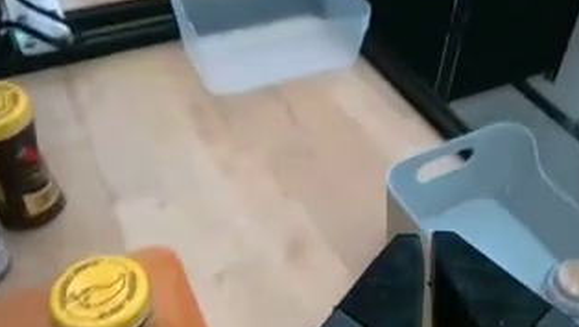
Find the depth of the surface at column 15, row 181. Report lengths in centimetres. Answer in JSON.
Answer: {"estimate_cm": 45.3}
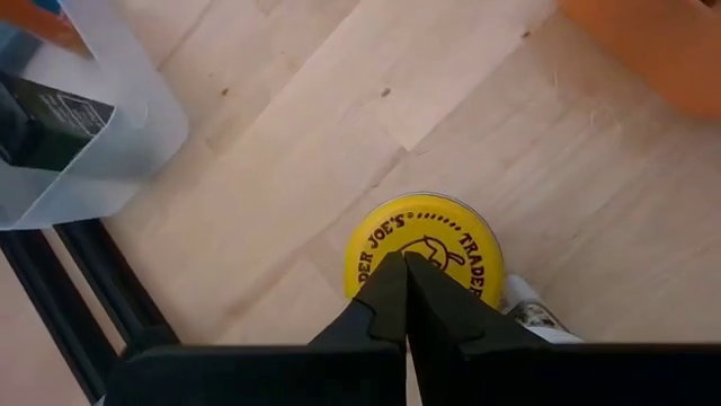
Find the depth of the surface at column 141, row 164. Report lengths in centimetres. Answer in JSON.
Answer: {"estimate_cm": 25.3}
